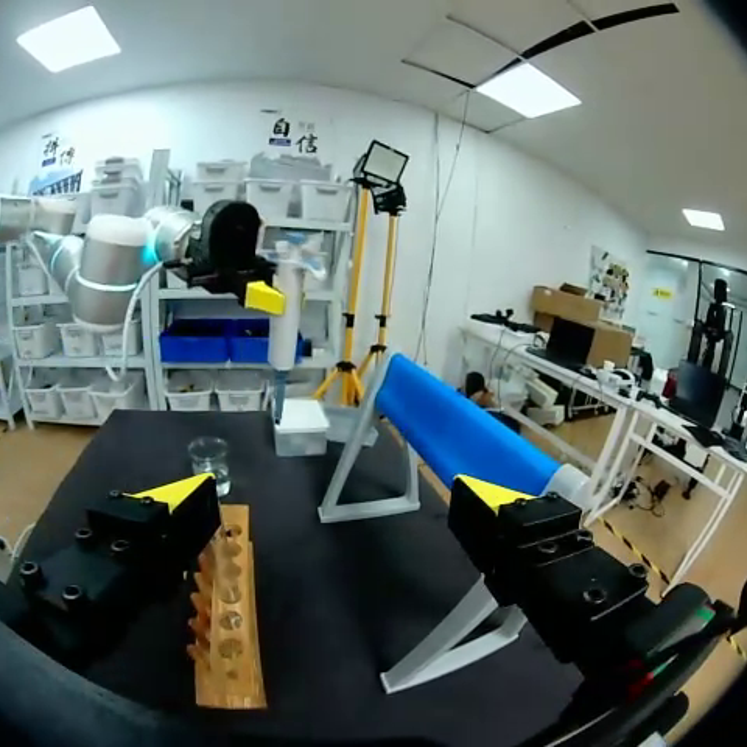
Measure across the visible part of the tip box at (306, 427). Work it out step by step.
True size ≈ 10.4 cm
Edges: (274, 427), (329, 427)
Apparent size = 329 - 274 = 55 px
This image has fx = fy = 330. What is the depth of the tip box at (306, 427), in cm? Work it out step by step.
Depth = focal length · true size / apparent size = 330 · 10.4 / 55 = 62.4 cm
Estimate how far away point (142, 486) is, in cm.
47.2
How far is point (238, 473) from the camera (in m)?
0.557
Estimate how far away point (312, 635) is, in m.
0.270
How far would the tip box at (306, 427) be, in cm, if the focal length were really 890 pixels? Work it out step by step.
Depth = focal length · true size / apparent size = 890 · 10.4 / 55 = 168.3 cm
